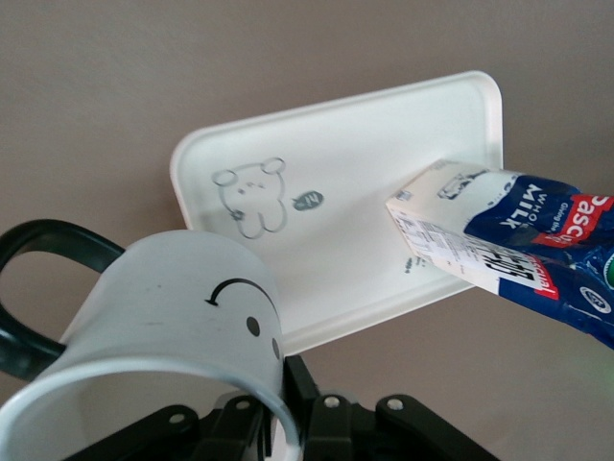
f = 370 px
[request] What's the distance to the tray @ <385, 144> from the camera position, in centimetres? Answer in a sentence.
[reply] The tray @ <385, 144> sits 33.7 cm from the camera.
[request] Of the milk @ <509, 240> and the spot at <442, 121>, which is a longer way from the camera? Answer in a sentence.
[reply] Of the milk @ <509, 240> and the spot at <442, 121>, the one farther from the camera is the spot at <442, 121>.
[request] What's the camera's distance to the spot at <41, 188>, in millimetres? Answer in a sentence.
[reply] Seen from the camera, the spot at <41, 188> lies at a depth of 267 mm.
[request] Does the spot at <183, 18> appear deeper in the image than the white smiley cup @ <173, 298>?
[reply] Yes
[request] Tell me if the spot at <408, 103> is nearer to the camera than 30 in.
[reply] Yes
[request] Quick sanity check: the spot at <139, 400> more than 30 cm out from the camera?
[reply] No
